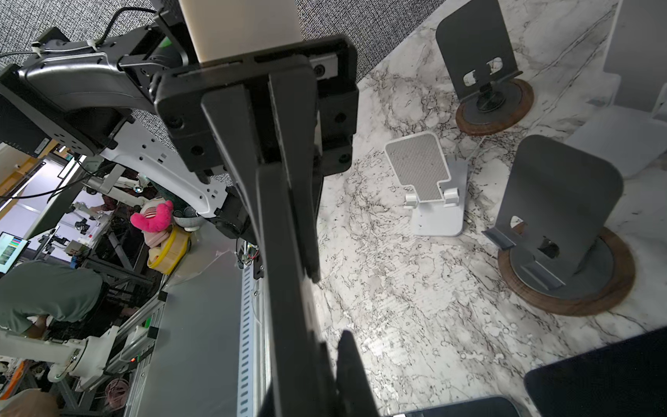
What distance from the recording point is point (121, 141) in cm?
35.2

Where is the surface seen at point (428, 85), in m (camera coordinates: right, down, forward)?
(0.179, -0.219, 0.509)

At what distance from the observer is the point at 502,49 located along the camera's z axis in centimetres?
33.4

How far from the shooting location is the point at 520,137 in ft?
1.169

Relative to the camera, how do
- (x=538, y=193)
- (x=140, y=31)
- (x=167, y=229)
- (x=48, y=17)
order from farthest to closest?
(x=167, y=229)
(x=48, y=17)
(x=140, y=31)
(x=538, y=193)

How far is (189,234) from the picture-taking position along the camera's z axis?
2.869ft

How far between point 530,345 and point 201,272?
734 mm

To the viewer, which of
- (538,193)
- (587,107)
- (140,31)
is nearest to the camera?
(538,193)

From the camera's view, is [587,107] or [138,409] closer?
[587,107]

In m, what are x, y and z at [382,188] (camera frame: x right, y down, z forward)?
(0.081, -0.033, 0.458)

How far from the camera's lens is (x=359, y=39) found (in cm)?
69.0

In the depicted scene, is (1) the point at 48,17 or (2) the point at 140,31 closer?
(2) the point at 140,31

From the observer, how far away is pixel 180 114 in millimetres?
108

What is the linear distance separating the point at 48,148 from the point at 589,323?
656mm

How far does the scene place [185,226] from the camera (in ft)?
2.796

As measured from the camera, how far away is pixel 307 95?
0.105 meters

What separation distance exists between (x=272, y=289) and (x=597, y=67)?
468mm

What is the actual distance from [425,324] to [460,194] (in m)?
0.161

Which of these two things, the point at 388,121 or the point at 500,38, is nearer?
the point at 500,38

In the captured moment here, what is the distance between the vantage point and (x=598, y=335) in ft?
0.784

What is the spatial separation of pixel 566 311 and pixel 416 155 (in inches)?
7.59

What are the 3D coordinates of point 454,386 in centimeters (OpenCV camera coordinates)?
(11.9, 16.7, 27.6)

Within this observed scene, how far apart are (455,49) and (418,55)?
26.3 cm
